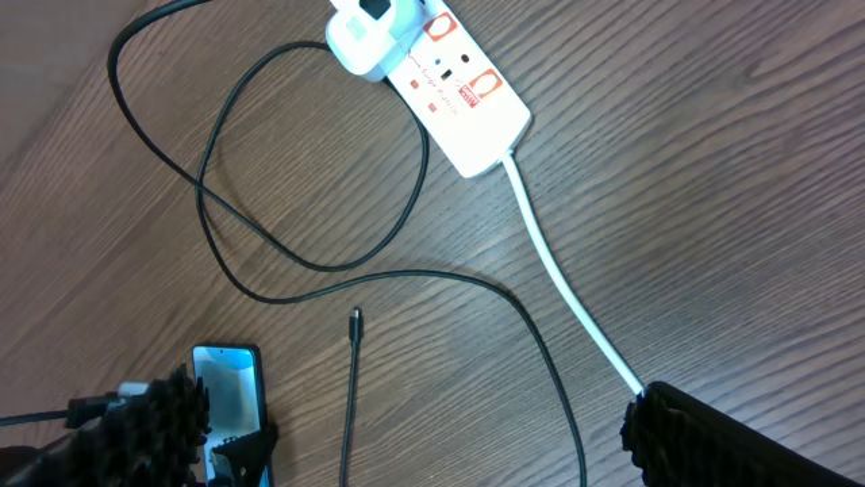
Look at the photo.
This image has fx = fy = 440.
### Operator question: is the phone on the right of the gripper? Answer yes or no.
no

